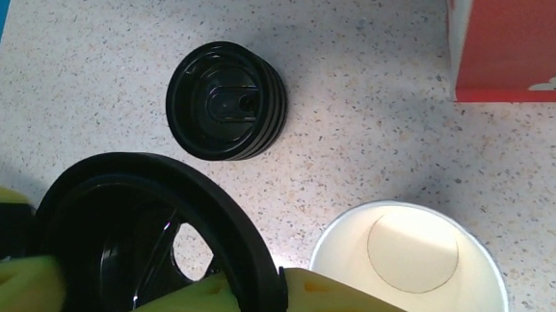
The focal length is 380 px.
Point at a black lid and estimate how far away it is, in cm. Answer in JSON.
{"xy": [225, 95], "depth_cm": 29.8}
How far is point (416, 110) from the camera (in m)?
0.276
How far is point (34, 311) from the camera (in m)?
0.085
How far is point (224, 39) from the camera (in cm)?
34.8
